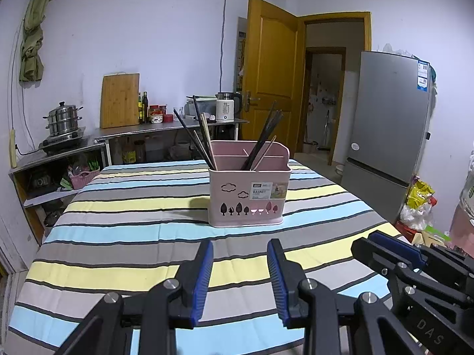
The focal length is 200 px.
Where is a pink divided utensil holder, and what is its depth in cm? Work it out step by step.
Position in the image: (244, 198)
Endpoints: (209, 183), (287, 185)
Apparent size = √((287 − 209)² + (185 − 183)²) = 78 px
Actual size ≈ 13.8 cm
Distance = focal length × actual size ÷ apparent size = 200 × 13.8 ÷ 78 = 35.4 cm
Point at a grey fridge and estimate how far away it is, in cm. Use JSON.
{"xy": [395, 90], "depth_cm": 82.4}
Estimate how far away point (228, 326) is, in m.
0.199
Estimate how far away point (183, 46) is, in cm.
142.5
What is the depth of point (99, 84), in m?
1.165
